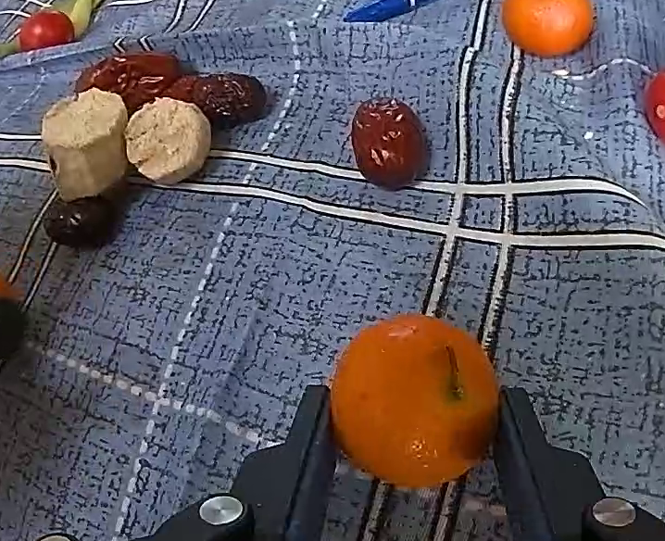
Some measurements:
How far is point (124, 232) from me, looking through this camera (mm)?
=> 188 millimetres
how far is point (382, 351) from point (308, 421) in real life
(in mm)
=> 20 millimetres
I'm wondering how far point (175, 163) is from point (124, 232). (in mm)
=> 32 millimetres
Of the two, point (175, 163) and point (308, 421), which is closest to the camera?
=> Point (308, 421)
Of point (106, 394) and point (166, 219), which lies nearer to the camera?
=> Point (106, 394)
